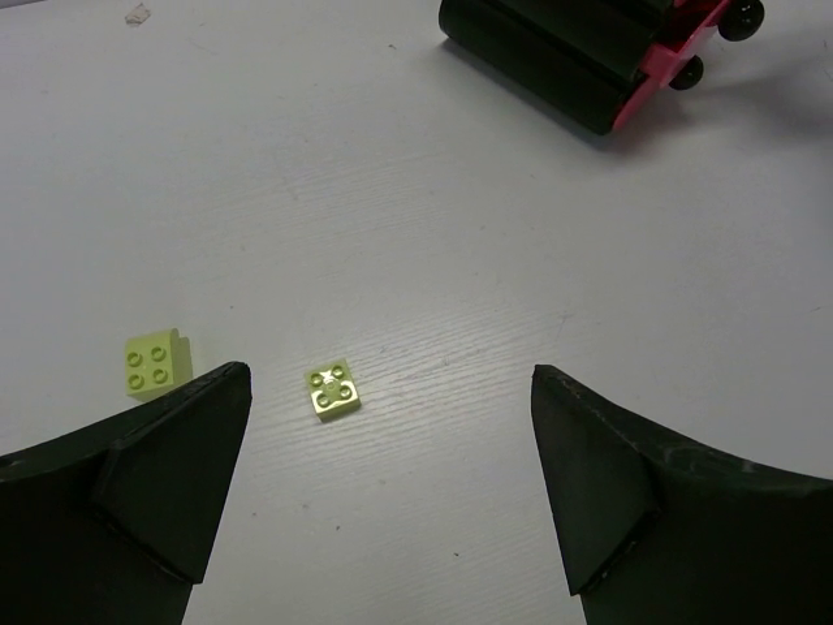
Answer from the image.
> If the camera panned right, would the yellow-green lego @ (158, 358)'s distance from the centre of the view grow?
Yes
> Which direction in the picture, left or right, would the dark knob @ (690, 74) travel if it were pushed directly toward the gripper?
Left
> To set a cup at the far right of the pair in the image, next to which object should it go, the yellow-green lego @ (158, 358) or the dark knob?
The dark knob
